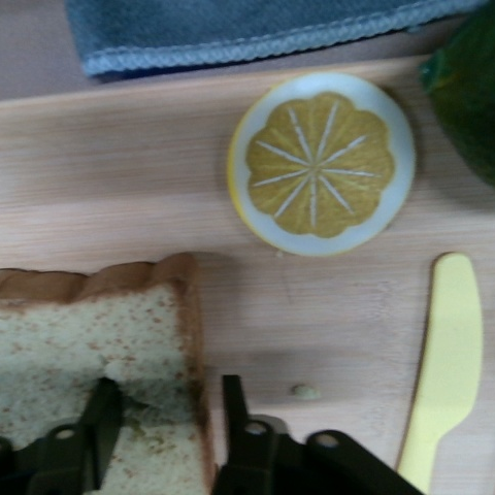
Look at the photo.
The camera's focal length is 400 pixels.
Prompt: Grasp planning: width of the lemon slice? Round it.
Response: 6 cm

Prompt: Work out which of the yellow knife at pixel x=449, y=378 and the lemon slice is closer to the camera.
Response: The lemon slice

Prompt: Depth reading at the green fruit? Round it.
Response: 8 cm

